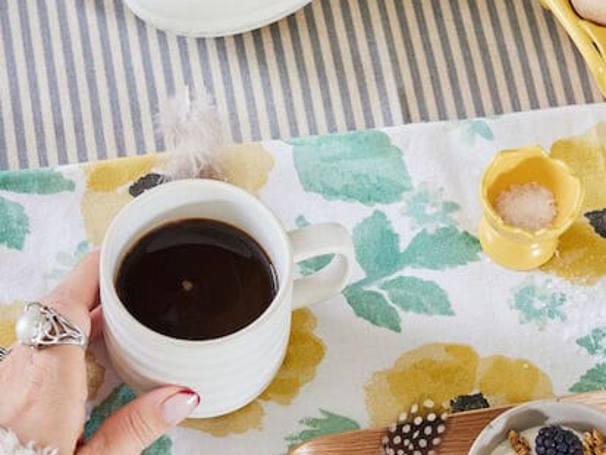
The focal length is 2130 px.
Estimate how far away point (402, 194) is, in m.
1.281
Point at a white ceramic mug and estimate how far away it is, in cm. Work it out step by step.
Pixel: (223, 354)
Endpoints: (121, 372), (341, 225)
Apparent span = sqrt((341 - 121)**2 + (372 - 225)**2) = 265 px
Real span ~ 14.1 cm
Distance = focal length * real span / apparent span = 2130 * 14.1 / 265 = 113.3 cm
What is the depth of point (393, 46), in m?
1.349
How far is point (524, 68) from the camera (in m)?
1.348
